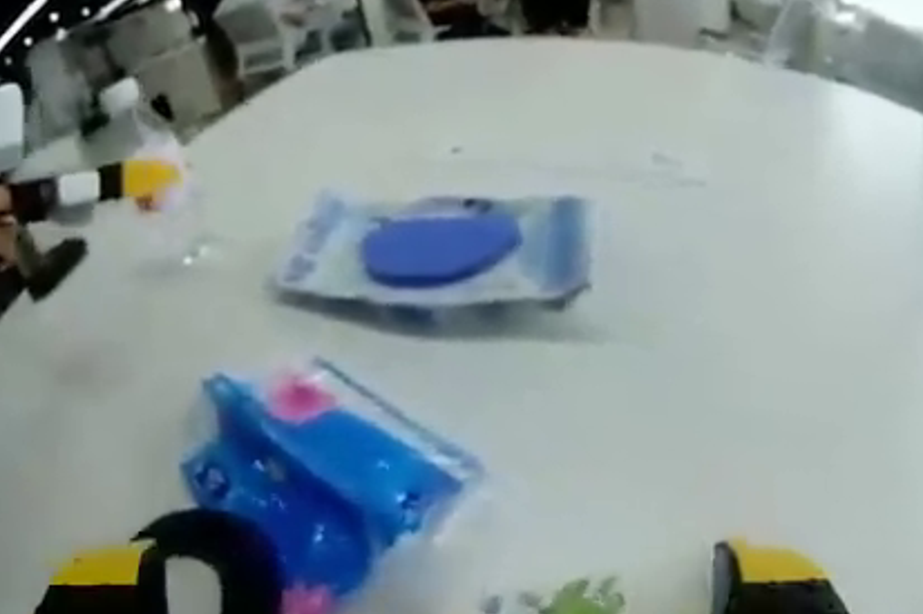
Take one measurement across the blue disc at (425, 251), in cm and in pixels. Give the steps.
Physical size ≈ 10.3 cm
Opposite edges: (363, 259), (519, 239)
Size in pixels = √((519 − 363)² + (259 − 239)²) = 157 px
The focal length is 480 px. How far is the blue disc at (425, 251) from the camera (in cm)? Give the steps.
Distance from the camera = focal length × physical size ÷ size in pixels = 480 × 10.3 ÷ 157 = 31.5 cm
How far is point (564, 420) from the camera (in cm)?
21.9
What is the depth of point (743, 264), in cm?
27.2
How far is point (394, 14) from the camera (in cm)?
202.9
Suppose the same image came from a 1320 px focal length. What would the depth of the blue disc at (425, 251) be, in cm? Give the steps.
Distance from the camera = focal length × physical size ÷ size in pixels = 1320 × 10.3 ÷ 157 = 86.6 cm
